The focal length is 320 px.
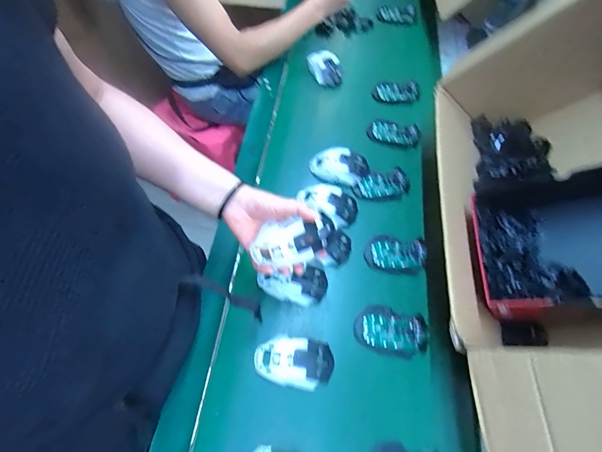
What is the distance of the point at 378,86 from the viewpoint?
78.9cm

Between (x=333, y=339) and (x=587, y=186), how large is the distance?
0.427 m

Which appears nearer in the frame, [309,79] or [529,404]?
[529,404]

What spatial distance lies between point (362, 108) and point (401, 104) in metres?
0.096

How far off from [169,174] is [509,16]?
999 mm

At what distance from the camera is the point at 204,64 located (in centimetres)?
90.2

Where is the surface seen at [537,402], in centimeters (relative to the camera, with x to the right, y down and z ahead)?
(25.4, 19.0, 33.9)

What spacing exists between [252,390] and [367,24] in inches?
39.06

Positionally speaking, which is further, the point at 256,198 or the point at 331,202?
the point at 331,202

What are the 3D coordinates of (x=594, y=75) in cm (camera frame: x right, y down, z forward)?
(59.4, -30.4, 63.7)

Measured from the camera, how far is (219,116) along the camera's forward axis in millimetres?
1041

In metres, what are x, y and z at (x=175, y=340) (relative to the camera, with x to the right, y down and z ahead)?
(-0.149, 0.137, 0.376)

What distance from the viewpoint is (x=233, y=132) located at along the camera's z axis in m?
1.064

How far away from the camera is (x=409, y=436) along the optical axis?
45.2 cm

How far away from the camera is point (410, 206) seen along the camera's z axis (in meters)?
0.635

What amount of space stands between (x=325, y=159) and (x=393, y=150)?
6.82 inches

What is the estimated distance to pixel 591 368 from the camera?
11.96 inches

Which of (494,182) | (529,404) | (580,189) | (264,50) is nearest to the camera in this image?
(529,404)

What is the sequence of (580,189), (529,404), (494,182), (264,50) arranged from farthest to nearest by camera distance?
(264,50) > (494,182) > (580,189) > (529,404)

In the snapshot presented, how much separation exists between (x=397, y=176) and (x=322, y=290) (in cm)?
28.9

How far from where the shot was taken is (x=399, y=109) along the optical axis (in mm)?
754

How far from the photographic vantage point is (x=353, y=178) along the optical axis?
630mm

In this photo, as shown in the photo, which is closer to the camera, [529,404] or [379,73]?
[529,404]
